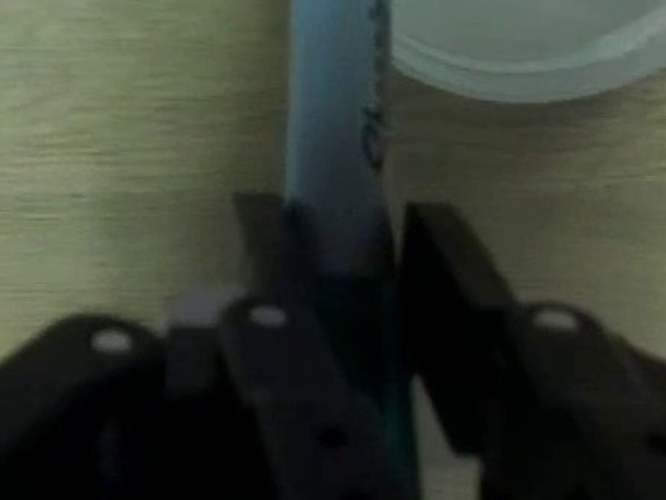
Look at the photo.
> What's the camera's distance to the grey-and-teal marker at pixel (339, 21), in cm? Number only.
17.9
> How far from the spot at (561, 439) is the grey-and-teal marker at pixel (339, 21), in cm? Number only.
8.9
> Need depth of the spot at (561, 439) from the camera. Give it in cm. Number only.
11.2
> Depth estimate for the spot at (23, 38), please. Give it in cm. Number only.
32.5
